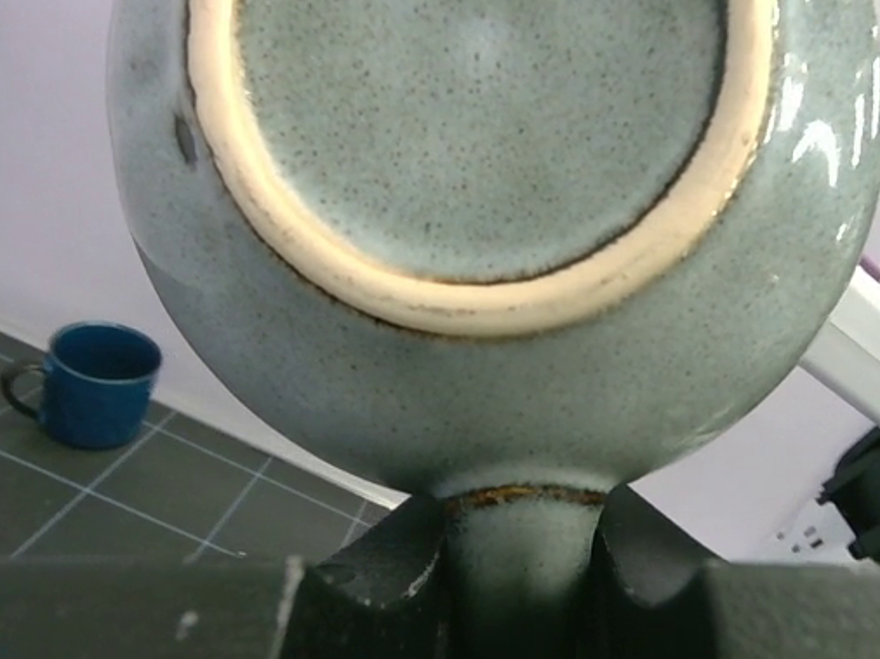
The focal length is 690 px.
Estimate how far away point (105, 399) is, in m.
0.59
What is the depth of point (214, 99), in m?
0.07
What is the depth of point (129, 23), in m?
0.08
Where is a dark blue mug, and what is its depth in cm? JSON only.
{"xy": [101, 367], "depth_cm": 64.4}
